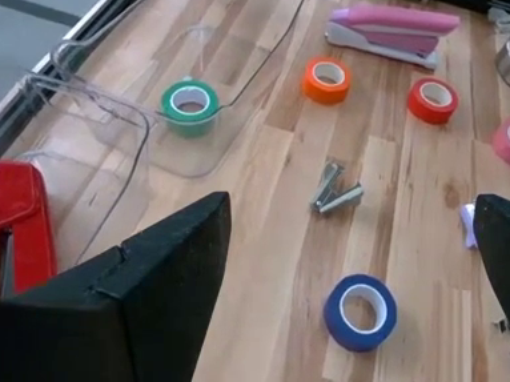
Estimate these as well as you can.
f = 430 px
If this photo were flipped upside down, would the red stapler appear above the green tape roll?
Yes
Using a depth slice that isolates whichever of the red stapler and the green tape roll is nearer, would the slice contain the green tape roll?
No
In a depth visualization where nearer surfaces are drawn brighter, which would appear brighter, the red stapler or the green tape roll?
The red stapler
To keep clear of the red stapler, which way should the gripper head, left or right, from the camera's view?
Right
If the arm was aimed at the red stapler but stopped at the green tape roll, on which side of its target did it miss, left or right?
Right
Cropping away the lower part of the picture bit by bit, which of the green tape roll or the red stapler is the last to remain?
The green tape roll
